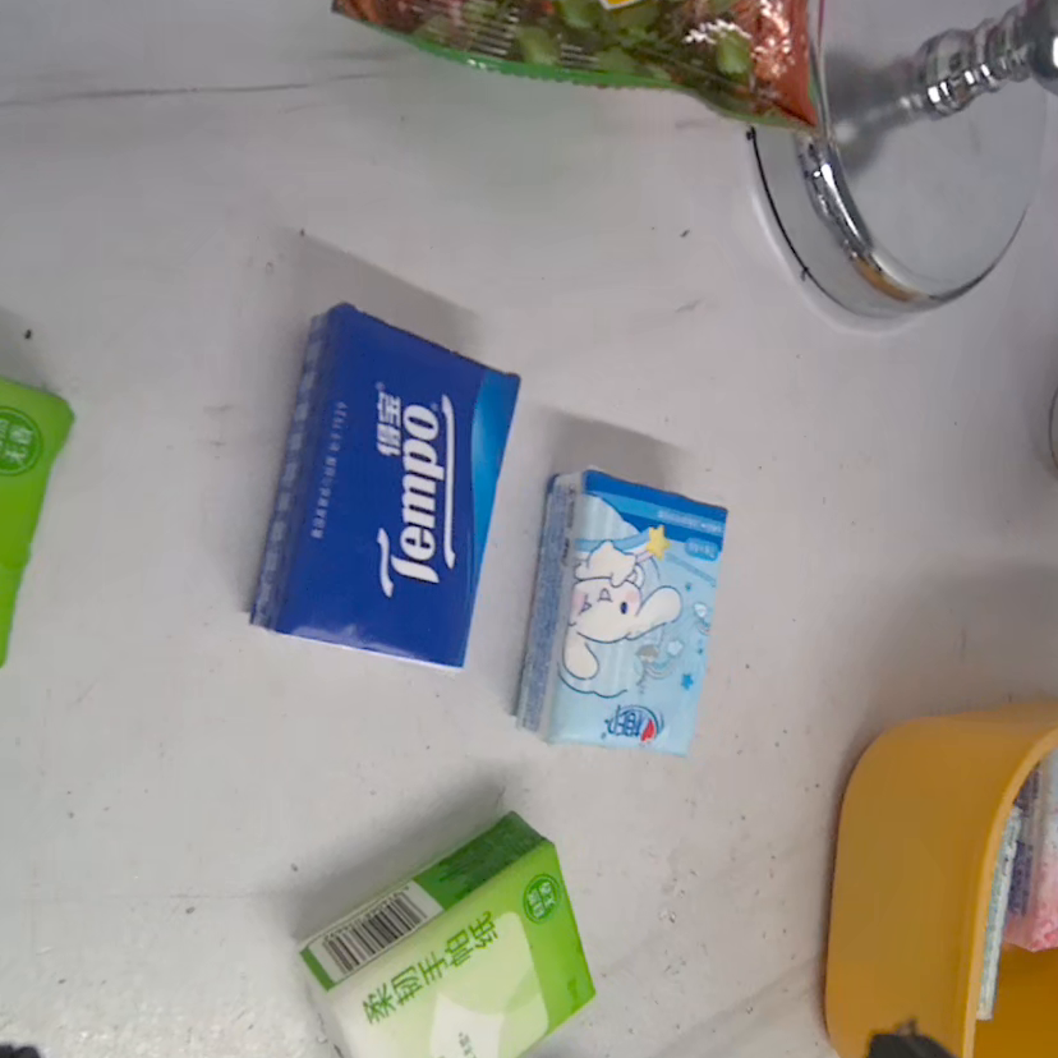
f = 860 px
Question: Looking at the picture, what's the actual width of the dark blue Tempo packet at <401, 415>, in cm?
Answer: 5.3 centimeters.

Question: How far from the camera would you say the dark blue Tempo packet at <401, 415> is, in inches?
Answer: 8.0 inches.

